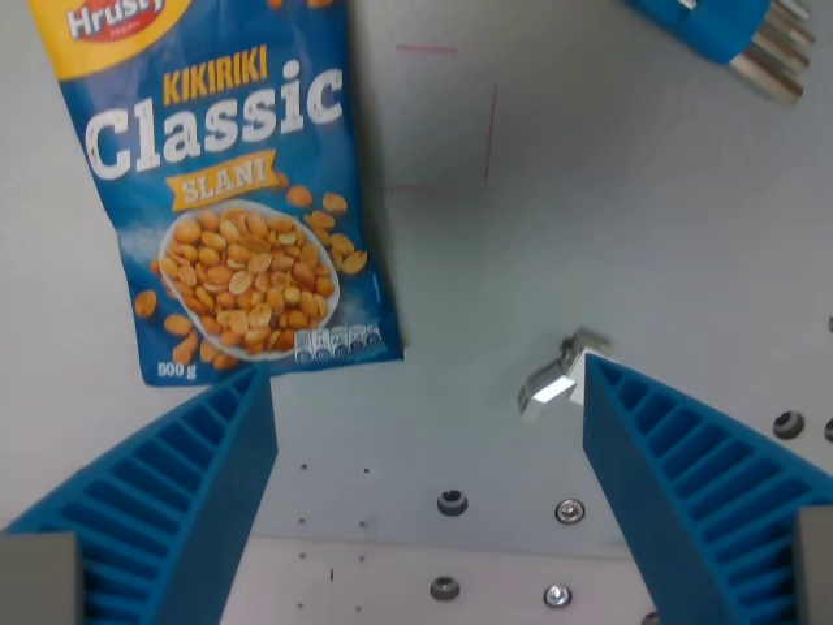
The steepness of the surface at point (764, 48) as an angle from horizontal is 14°.
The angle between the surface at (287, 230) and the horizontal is 22°.
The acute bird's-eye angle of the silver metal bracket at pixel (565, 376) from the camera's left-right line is 48°.
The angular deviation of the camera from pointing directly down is 21°.
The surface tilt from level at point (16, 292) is 0°.
